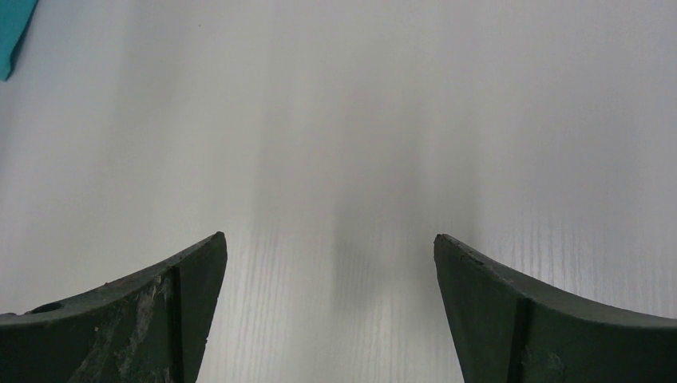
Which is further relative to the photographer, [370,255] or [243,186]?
[243,186]

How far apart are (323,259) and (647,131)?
204 millimetres

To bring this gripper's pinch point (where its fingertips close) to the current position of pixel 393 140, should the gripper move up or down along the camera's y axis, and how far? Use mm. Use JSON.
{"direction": "up", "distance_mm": 56}

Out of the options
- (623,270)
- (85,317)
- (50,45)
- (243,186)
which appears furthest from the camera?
(50,45)

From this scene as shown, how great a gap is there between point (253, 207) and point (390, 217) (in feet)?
0.342

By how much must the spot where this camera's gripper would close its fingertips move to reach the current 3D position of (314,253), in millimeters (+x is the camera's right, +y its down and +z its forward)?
(-13, 21, 91)

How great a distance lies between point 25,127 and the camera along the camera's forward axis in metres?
0.368

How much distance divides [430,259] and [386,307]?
0.136 ft

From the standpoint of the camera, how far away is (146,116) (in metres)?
0.312

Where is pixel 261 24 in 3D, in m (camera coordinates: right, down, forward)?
(-0.065, -0.142, 0.288)

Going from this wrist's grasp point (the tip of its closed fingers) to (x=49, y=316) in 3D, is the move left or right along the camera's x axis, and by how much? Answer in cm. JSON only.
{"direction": "left", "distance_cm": 5.1}

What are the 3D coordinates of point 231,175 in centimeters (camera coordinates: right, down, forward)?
(-8.4, -1.5, 27.2)

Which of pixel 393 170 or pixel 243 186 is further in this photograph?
pixel 243 186

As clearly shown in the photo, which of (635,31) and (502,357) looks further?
(635,31)

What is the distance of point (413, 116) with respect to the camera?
233mm

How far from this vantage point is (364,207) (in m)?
0.234

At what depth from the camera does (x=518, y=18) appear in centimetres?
22.2

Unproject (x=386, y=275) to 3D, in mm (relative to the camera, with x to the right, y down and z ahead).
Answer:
(30, 53, 222)

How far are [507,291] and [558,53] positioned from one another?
0.191 meters

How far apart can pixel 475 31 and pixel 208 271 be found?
0.221m

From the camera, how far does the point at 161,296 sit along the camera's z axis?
9.2cm

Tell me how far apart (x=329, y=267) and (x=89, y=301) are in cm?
16.6

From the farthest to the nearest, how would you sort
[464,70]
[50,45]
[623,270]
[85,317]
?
[50,45] → [464,70] → [623,270] → [85,317]

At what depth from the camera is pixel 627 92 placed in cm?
19.6

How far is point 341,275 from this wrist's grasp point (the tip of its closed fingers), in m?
0.089

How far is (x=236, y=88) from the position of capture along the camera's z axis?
284 millimetres

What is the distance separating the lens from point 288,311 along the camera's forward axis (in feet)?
0.783
